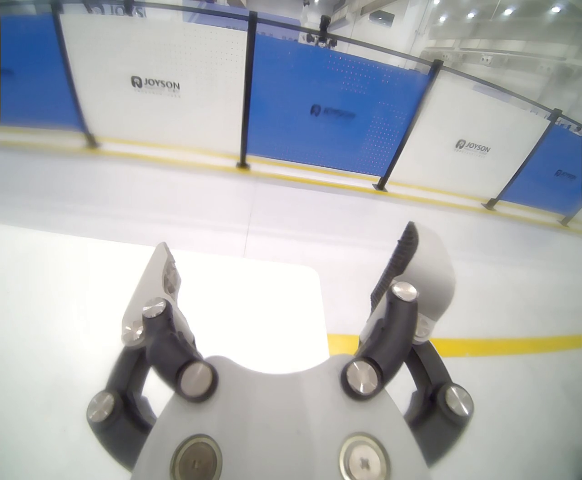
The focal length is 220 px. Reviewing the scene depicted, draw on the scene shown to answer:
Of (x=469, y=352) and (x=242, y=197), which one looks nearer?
(x=469, y=352)

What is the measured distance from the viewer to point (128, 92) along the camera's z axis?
168.5cm

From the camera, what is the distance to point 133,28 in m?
1.422

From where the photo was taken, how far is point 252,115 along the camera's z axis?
1844 millimetres

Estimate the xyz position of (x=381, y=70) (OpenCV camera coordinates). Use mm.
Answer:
(740, -1262, 1668)

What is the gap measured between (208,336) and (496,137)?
9.734 feet

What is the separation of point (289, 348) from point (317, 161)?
1985 mm

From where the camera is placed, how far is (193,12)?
4.600 feet

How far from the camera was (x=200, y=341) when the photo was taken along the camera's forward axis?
0.339m

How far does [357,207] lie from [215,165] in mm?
1323

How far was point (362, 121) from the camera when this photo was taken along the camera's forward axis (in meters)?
1.902

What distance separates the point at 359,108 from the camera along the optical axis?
6.017 feet

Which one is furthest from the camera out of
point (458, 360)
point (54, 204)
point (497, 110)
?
point (497, 110)

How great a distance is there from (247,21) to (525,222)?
3.321m

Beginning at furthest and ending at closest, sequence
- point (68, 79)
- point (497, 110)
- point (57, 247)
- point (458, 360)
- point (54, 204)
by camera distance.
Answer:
1. point (497, 110)
2. point (68, 79)
3. point (54, 204)
4. point (458, 360)
5. point (57, 247)

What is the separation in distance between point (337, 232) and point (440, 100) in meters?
1.518

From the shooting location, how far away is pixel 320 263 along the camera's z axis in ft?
4.397

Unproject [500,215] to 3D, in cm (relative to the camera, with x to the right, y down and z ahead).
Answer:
(230.9, -15.4, 223.8)

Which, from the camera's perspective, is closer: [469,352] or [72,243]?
[72,243]

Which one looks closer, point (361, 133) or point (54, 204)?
point (54, 204)

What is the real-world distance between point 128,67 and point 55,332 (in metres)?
2.082

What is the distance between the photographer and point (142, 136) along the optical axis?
192.5cm

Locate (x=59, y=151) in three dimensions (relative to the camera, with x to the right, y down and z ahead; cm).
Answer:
(-200.9, -68.8, 177.5)
